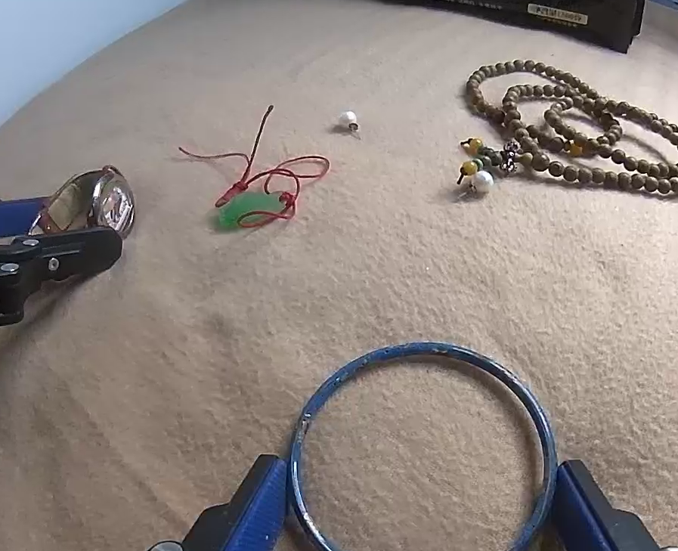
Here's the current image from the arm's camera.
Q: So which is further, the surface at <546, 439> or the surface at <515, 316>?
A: The surface at <515, 316>
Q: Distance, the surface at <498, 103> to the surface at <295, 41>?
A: 178mm
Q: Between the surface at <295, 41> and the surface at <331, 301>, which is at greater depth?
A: The surface at <295, 41>
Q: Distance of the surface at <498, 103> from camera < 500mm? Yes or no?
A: Yes
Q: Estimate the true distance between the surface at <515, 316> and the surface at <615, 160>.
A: 103mm
